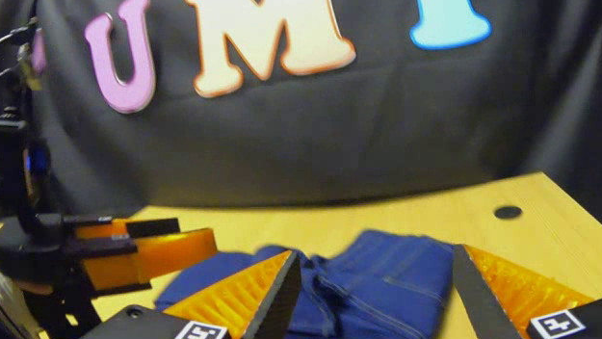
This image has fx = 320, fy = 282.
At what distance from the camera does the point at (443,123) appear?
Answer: 0.579 meters
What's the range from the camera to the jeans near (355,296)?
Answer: 0.381 meters
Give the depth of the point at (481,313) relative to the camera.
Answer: 0.095 meters
